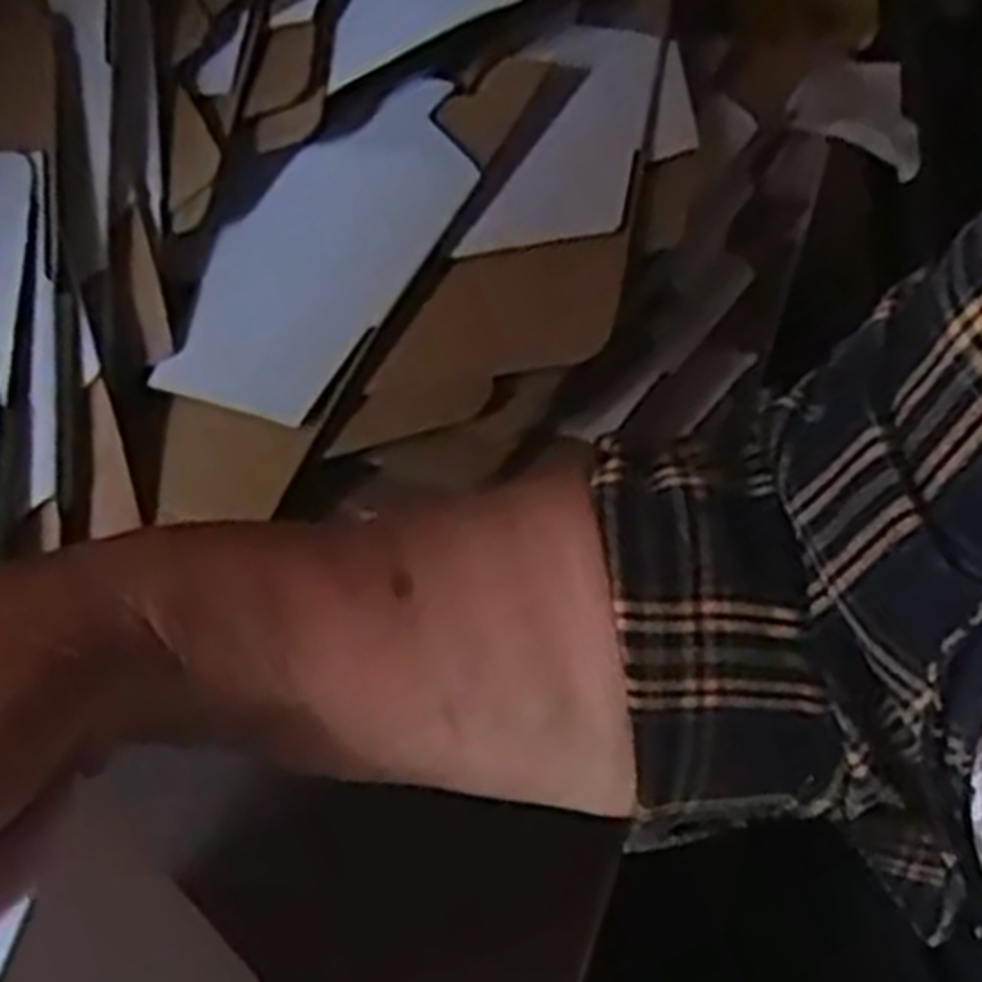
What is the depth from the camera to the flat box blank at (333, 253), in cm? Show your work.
Edges: (449, 82), (202, 400)
Actual size parallel to the image plane ≈ 16.1 cm
Size in pixels = √((449 - 202)² + (400 - 82)²) = 403 px
Focal length ≈ 1290 px
Distance from the camera = focal length × actual size / size in pixels = 1290 × 16.1 / 403 = 51.5 cm
